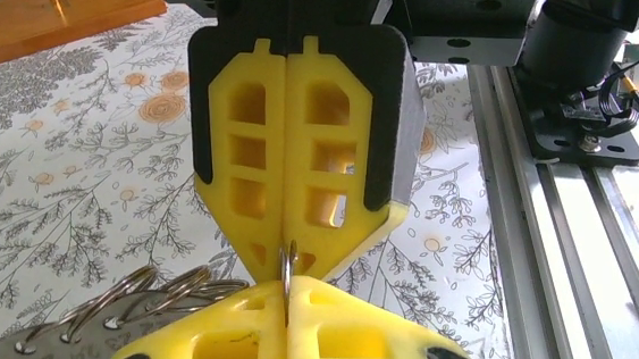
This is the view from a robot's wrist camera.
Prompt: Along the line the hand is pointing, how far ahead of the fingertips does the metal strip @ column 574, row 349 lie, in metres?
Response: approximately 0.082 metres

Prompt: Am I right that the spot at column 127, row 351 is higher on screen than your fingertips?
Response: no

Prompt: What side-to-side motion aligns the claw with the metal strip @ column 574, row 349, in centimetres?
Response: 14.5 centimetres to the right

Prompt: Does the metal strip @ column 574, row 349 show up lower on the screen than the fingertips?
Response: yes

